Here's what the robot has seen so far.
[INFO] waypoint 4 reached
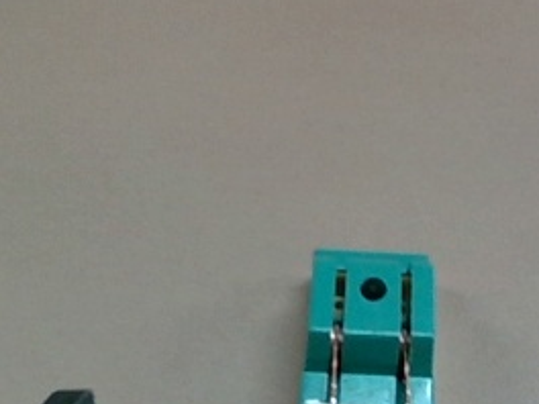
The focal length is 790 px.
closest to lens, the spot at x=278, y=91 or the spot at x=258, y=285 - the spot at x=258, y=285
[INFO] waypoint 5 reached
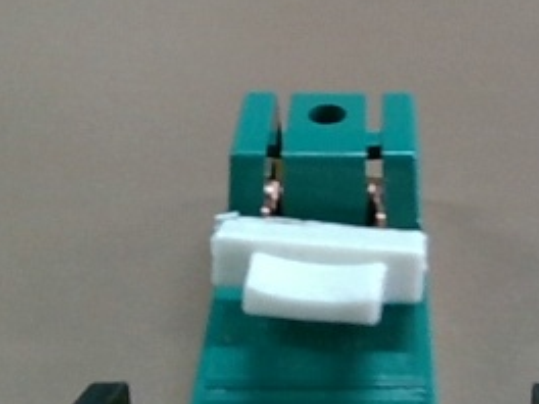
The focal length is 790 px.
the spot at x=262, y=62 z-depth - 30 cm
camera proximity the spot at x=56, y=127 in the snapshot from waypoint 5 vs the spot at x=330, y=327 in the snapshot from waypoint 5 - the spot at x=330, y=327 in the snapshot from waypoint 5
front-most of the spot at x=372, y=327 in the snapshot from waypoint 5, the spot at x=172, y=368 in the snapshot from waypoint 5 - the spot at x=372, y=327 in the snapshot from waypoint 5
